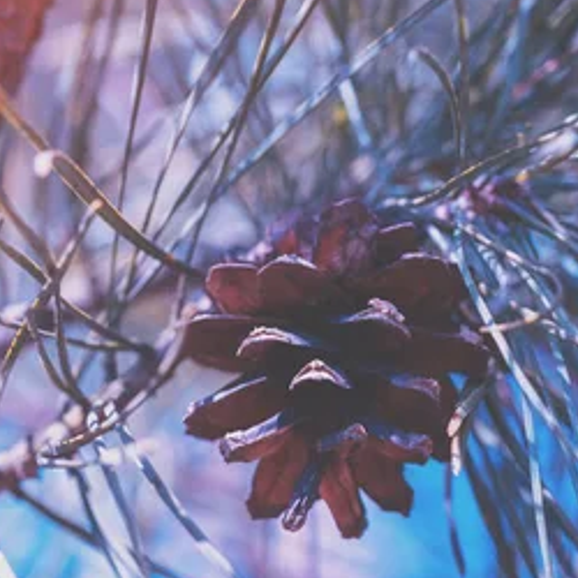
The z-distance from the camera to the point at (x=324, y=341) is 25.9 cm.
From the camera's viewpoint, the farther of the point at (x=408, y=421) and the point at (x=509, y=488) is the point at (x=509, y=488).
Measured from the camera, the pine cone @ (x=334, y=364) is 25.7 cm away.
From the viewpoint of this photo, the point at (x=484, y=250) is 27.4 cm away.
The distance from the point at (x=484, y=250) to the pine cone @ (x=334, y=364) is 3.2 cm.
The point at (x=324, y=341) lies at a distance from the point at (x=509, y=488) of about 5.3 cm.
